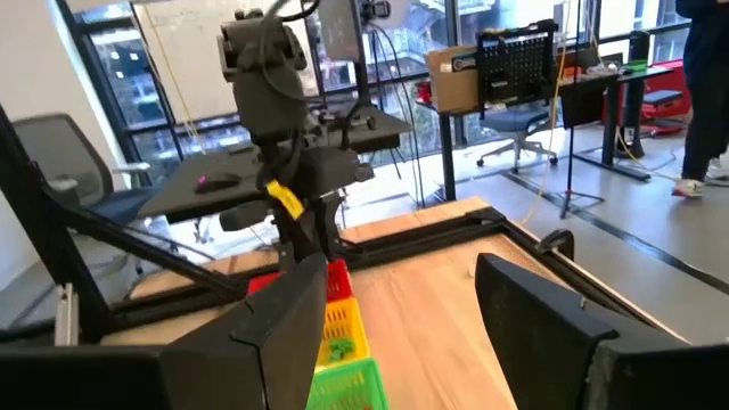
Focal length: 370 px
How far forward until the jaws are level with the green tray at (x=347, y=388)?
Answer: Approximately 8.2 inches.
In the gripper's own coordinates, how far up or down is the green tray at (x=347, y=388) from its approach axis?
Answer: Down by 10.8 inches.
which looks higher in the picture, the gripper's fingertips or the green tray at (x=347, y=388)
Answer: The gripper's fingertips.
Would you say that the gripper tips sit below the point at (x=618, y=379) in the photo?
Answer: No.
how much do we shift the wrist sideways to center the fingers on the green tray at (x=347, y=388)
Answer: Left by 1.5 inches.
